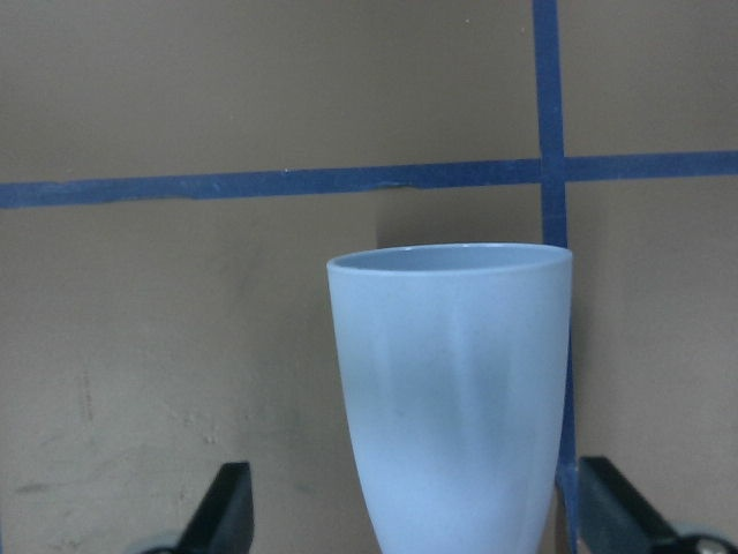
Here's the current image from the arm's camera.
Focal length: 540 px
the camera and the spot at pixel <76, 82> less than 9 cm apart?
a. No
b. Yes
a
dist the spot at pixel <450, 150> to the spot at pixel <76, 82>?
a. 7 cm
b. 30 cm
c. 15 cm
c
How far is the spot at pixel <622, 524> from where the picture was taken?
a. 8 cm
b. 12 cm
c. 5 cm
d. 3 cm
b
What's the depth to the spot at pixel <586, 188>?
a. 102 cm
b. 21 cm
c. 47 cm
b
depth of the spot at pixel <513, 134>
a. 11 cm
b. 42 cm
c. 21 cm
c
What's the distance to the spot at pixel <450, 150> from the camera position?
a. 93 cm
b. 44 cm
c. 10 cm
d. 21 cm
d
